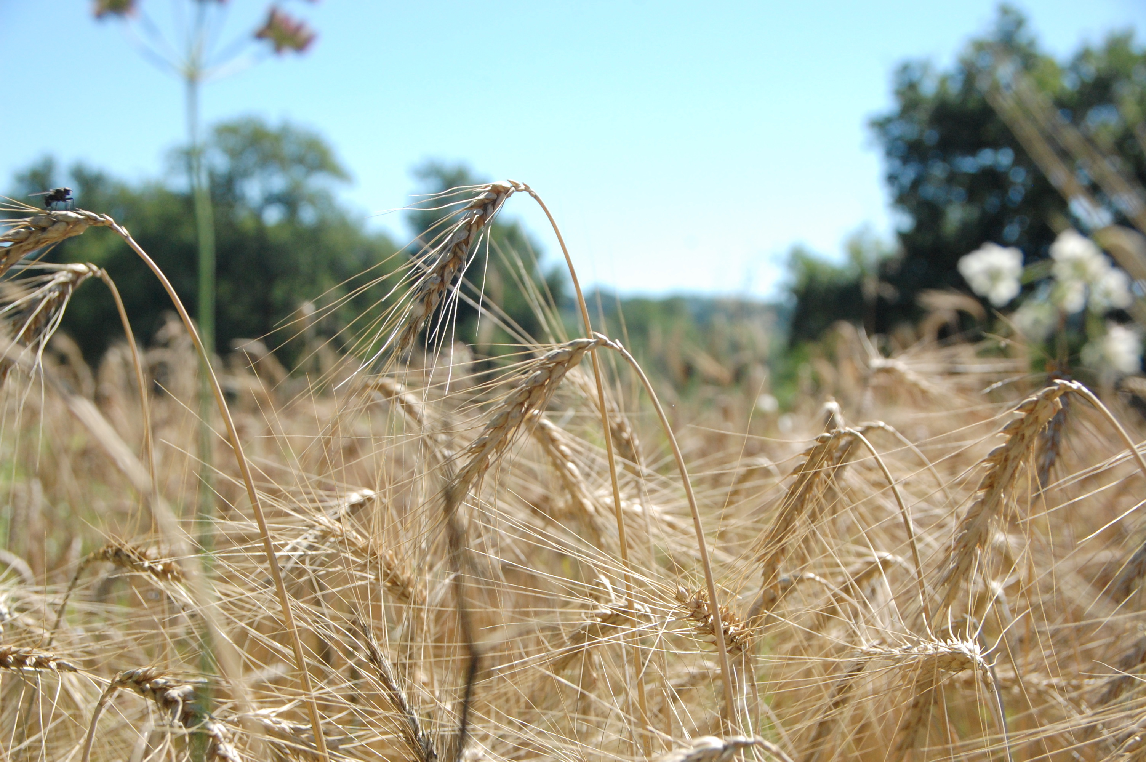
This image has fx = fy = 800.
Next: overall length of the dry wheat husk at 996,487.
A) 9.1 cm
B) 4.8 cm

A) 9.1 cm

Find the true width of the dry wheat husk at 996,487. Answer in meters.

0.011 m.

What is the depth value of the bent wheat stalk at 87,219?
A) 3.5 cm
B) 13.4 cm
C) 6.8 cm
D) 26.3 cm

D) 26.3 cm

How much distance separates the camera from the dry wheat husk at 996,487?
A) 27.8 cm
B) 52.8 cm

A) 27.8 cm

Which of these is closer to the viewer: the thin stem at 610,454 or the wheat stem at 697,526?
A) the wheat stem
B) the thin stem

A) the wheat stem

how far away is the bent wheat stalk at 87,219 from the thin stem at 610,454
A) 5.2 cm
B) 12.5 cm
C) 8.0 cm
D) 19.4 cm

D) 19.4 cm

